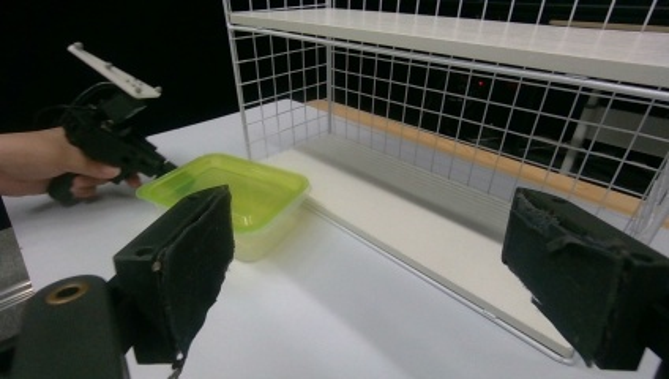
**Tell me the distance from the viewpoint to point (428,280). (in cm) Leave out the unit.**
30.6

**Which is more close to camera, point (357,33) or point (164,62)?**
point (357,33)

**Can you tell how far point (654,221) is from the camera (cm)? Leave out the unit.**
19.5

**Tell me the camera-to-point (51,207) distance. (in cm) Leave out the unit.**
40.5

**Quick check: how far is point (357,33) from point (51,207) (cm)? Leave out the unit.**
40.6

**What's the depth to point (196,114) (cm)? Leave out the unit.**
78.1

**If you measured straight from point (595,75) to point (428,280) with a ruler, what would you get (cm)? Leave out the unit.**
19.7

